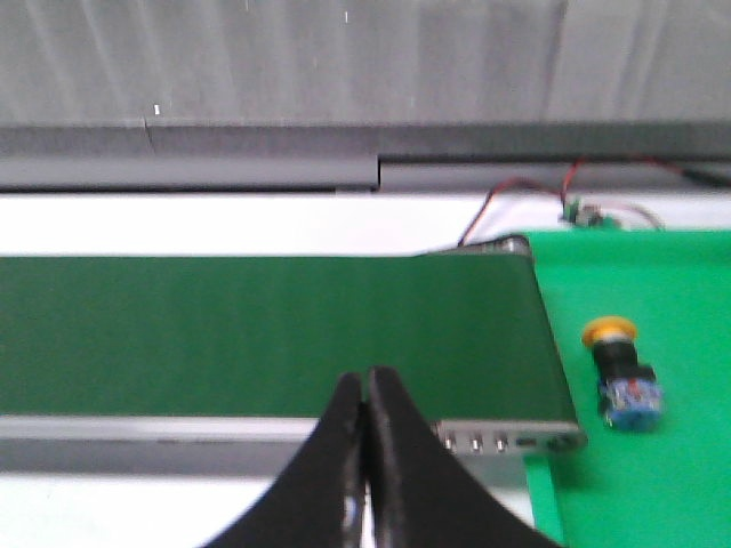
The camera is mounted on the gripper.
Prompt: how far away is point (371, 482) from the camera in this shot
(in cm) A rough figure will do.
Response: Approx. 9 cm.

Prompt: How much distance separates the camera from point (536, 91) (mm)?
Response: Approx. 578 mm.

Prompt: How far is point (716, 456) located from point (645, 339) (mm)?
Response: Approx. 99 mm.

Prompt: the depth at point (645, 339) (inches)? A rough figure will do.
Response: Approx. 17 in.

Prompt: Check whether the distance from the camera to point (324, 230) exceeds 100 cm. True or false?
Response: False.

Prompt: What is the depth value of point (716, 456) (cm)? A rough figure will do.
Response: Approx. 36 cm.

